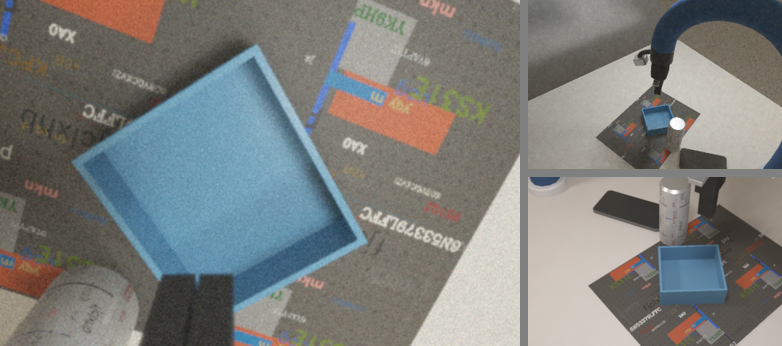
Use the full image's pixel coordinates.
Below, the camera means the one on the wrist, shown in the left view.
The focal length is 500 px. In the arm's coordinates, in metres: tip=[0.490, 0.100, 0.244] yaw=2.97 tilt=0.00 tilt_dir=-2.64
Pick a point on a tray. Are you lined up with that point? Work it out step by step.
Tray: at (224, 185)
Going straight down, the gripper lands at: (221, 159)
Offset right in the image ~ 0.000 m
Offset up in the image ~ -0.014 m
Image right, in the arm's axes = (cos(yaw), sin(yaw)) = (cos(2.97), sin(2.97)) = (-0.985, 0.171)
Image up, in the arm's axes = (-sin(yaw), cos(yaw)) = (-0.171, -0.985)
Move = offset right * image right + offset up * image up = 0.000 * (-0.985, 0.171) + (-0.014) * (-0.171, -0.985) = (0.002, 0.014) m
Goal = tip + move = (0.490, 0.100) + (0.002, 0.014) = (0.492, 0.114) m
Length of the move = sqrt(0.002**2 + 0.014**2) = 0.014 m
Lined up (within 0.02 m)? 0.014 < 0.02, so yes
